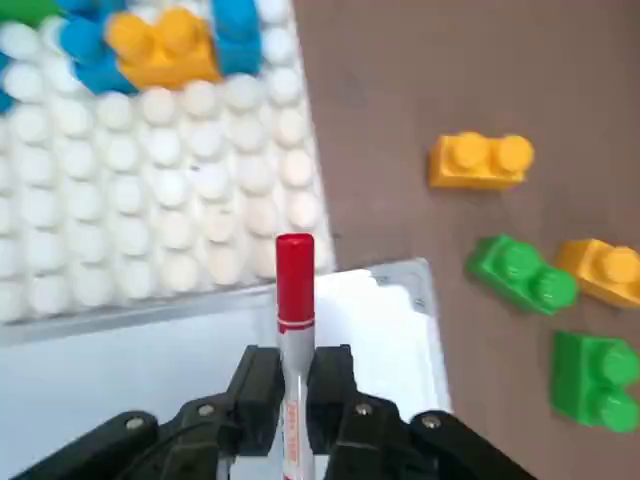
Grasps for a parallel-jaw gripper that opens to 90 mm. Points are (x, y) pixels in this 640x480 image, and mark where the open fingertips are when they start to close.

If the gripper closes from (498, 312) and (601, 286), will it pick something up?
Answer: No

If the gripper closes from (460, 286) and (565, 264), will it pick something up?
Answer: Yes

